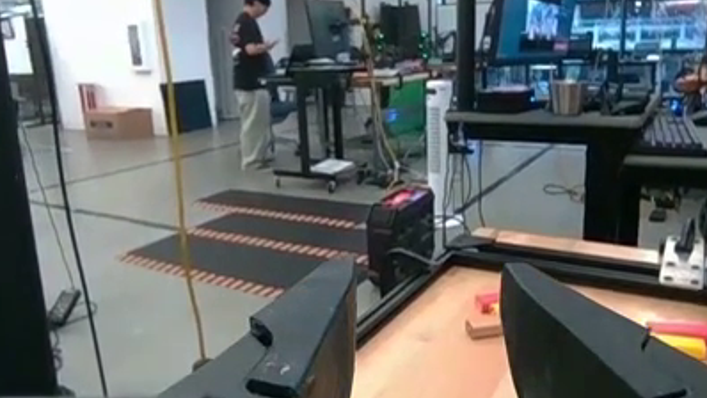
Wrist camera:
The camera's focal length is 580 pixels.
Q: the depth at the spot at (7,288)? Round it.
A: The spot at (7,288) sits about 141 cm away.
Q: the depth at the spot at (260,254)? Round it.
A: The spot at (260,254) sits about 328 cm away.
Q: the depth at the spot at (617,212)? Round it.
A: The spot at (617,212) sits about 125 cm away.
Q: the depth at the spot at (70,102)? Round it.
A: The spot at (70,102) sits about 625 cm away.
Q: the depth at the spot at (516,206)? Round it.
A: The spot at (516,206) sits about 358 cm away.
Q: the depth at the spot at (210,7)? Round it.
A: The spot at (210,7) sits about 613 cm away.
